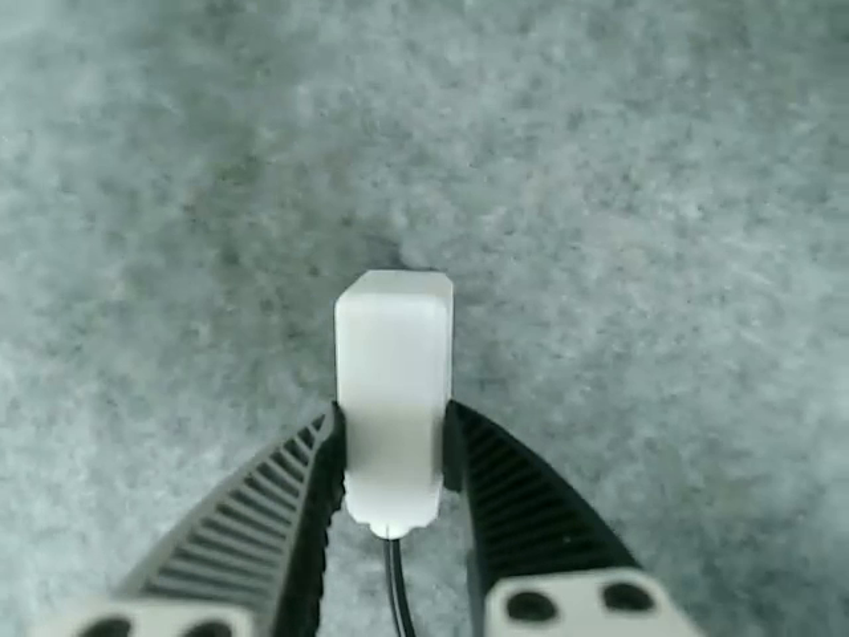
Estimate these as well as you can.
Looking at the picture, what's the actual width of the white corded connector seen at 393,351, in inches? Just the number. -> 0.9
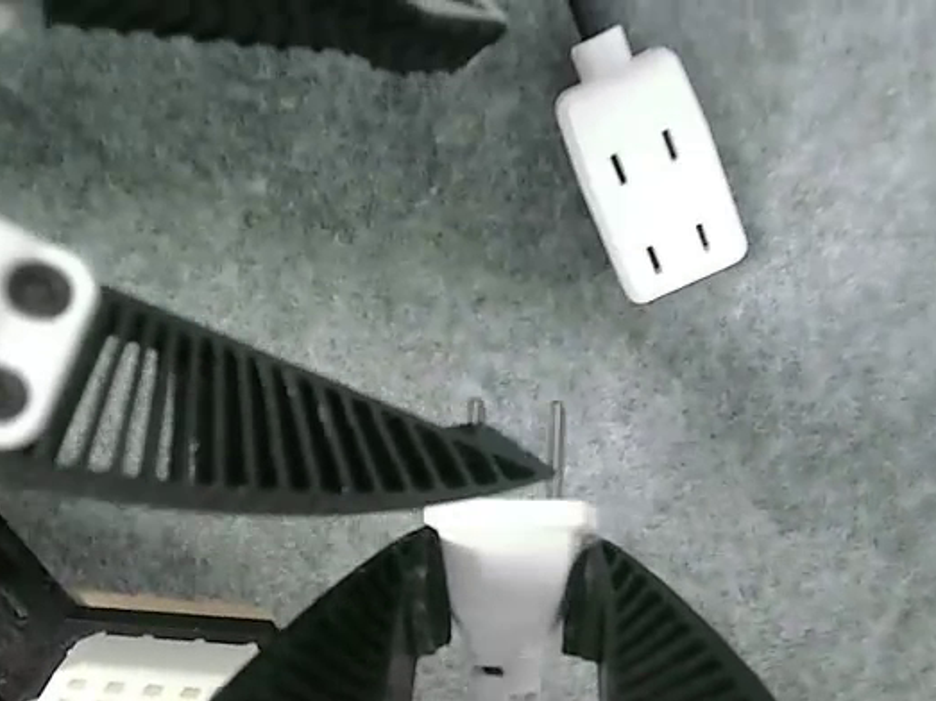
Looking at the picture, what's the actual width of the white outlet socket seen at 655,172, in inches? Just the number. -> 1.2
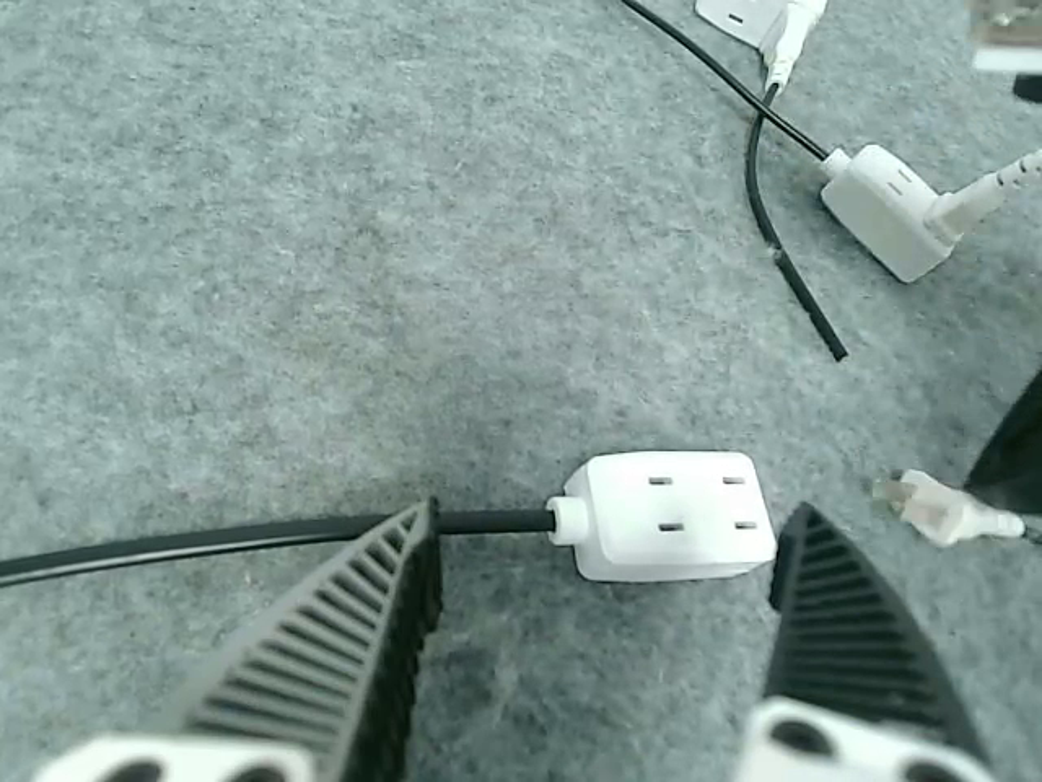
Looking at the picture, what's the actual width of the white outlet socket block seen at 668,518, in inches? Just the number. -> 1.2
